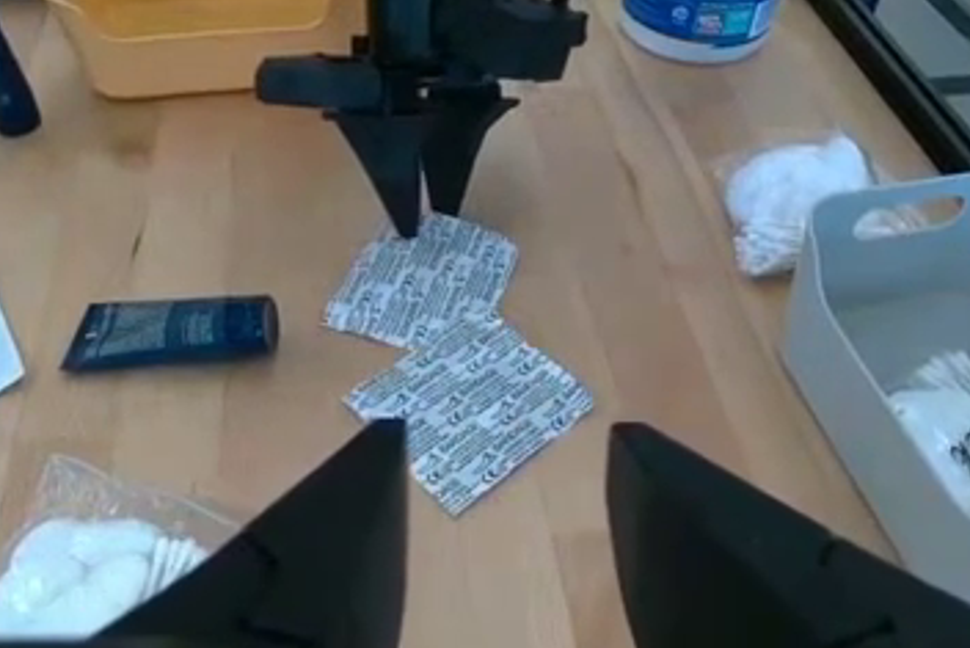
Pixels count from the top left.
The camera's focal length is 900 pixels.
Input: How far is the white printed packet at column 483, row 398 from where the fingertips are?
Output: 318 mm.
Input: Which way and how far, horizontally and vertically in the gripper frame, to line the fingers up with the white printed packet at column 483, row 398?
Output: 12 mm right, 133 mm down.
